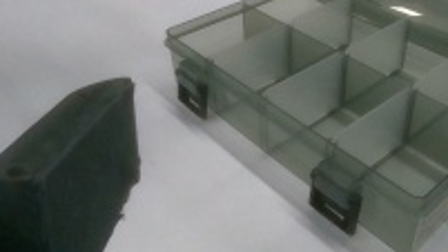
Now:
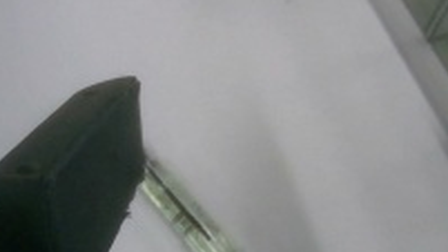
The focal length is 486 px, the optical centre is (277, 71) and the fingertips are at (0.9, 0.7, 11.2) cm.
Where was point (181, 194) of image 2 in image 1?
out of view
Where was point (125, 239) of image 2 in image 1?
out of view
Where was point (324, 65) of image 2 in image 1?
[192, 199]
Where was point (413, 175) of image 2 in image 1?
[282, 250]
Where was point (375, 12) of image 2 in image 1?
[223, 148]
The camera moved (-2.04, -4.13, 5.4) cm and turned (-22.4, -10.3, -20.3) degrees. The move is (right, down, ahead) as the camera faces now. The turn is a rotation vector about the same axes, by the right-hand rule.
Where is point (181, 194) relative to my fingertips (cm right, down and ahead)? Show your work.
Same point in image 1: out of view, so can't triangulate
Depth by eye ≈ 16.6 cm
Right of the camera = (x − centre x) × depth / focal length = (181 − 277) × 16.6 / 486 = -3.3 cm
Down from the camera = (y − centre y) × depth / focal length = (194 − 71) × 16.6 / 486 = 4.2 cm
Offset = (right, down, depth) − fingertips = (-3.3, 4.2, 16.6) − (0.9, 0.7, 11.2) = (-4.2, 3.5, 5.4) cm
Between the fingers? no
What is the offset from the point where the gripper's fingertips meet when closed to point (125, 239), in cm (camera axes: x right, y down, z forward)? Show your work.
Same point in image 1: out of view, so can't triangulate
Depth by eye ≈ 15.8 cm
Right of the camera = (x − centre x) × depth / focal length = (125 − 277) × 15.8 / 486 = -4.9 cm
Down from the camera = (y − centre y) × depth / focal length = (239 − 71) × 15.8 / 486 = 5.5 cm
Offset = (right, down, depth) − fingertips = (-4.9, 5.5, 15.8) − (0.9, 0.7, 11.2) = (-5.8, 4.8, 4.6) cm
Between the fingers? no
